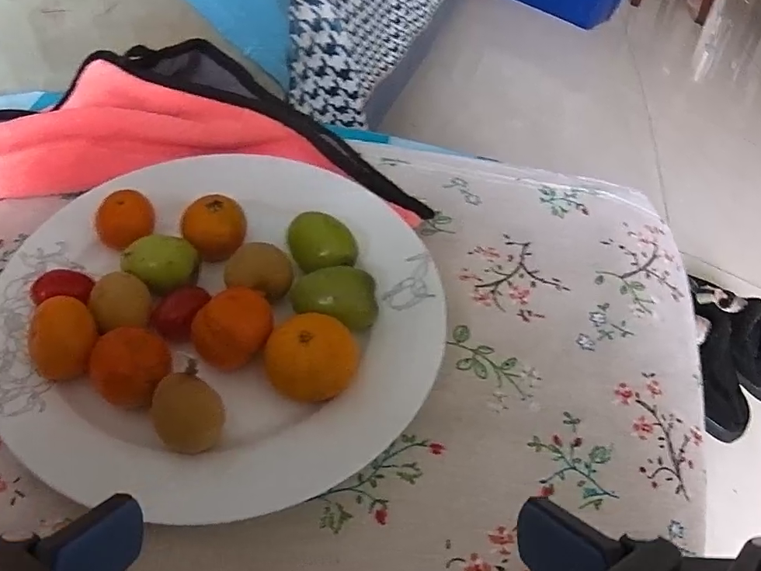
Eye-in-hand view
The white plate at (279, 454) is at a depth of 20.4 cm.
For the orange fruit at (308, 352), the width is 3.5 cm.
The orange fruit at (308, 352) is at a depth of 20.6 cm.
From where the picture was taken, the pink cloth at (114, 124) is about 29.5 cm away.
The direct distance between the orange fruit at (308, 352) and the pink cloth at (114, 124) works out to 19.7 cm.
